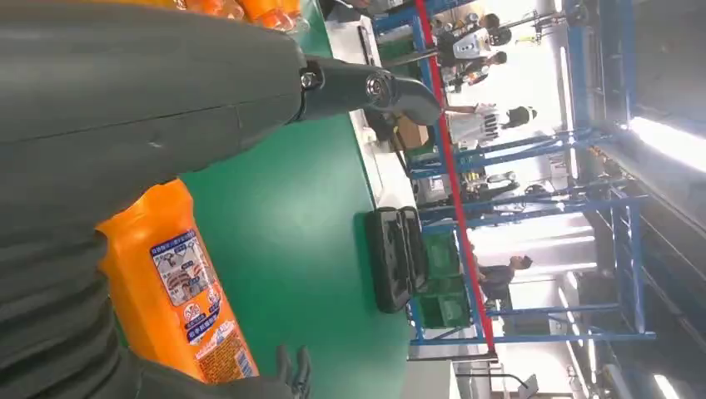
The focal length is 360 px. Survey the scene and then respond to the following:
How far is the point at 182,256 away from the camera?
280 millimetres

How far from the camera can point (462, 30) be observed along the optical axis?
314.6cm

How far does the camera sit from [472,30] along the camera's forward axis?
121.88 inches
